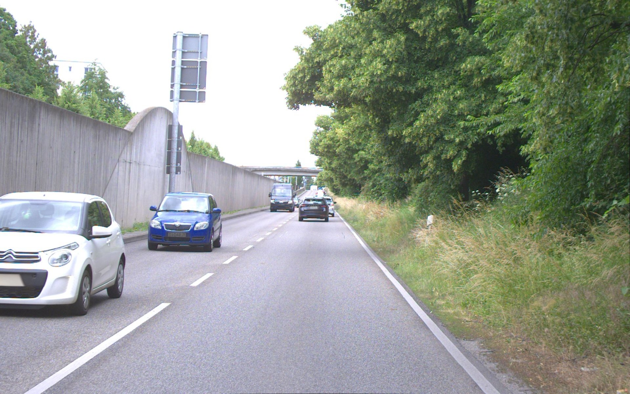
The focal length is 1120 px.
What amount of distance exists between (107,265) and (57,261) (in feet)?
2.91

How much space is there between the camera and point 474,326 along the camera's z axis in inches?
542

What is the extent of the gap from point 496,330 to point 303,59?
1843 cm

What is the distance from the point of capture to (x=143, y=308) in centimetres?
1516

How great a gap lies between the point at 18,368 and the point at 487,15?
20000mm

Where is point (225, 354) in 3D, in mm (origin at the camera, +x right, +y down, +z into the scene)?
(-825, 1513, 10598)

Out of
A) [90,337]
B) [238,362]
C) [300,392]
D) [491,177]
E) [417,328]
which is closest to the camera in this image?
[300,392]

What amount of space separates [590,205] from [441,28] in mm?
11144

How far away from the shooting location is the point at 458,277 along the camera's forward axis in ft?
62.2

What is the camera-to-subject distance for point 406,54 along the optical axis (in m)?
28.6

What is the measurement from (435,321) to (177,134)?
33.2 meters

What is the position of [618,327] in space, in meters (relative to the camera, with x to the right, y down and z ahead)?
(2.87, 1.25, 10.57)

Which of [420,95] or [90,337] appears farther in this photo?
[420,95]

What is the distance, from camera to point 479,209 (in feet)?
93.7

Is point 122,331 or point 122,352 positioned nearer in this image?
point 122,352

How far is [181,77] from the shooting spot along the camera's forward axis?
46684 mm

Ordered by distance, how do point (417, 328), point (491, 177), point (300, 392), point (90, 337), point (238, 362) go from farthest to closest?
1. point (491, 177)
2. point (417, 328)
3. point (90, 337)
4. point (238, 362)
5. point (300, 392)

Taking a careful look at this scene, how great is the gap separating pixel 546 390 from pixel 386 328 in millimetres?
4621

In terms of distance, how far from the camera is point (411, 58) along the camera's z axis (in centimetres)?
2881

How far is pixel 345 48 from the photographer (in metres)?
30.3

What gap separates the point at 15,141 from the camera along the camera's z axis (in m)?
23.1

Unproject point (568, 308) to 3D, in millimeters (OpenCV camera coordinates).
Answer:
(2660, 1188, 11688)

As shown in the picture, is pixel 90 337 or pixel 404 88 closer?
pixel 90 337
